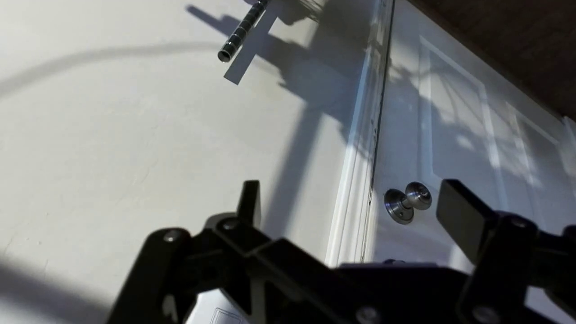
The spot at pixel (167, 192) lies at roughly 404 millimeters from the camera.
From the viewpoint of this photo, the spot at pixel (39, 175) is 351 millimeters away.
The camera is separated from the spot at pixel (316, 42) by 709 millimeters.
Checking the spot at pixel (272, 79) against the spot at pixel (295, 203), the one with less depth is the spot at pixel (295, 203).
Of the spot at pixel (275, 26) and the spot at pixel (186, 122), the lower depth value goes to the spot at pixel (186, 122).
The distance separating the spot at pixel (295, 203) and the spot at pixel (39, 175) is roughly 309 millimeters.
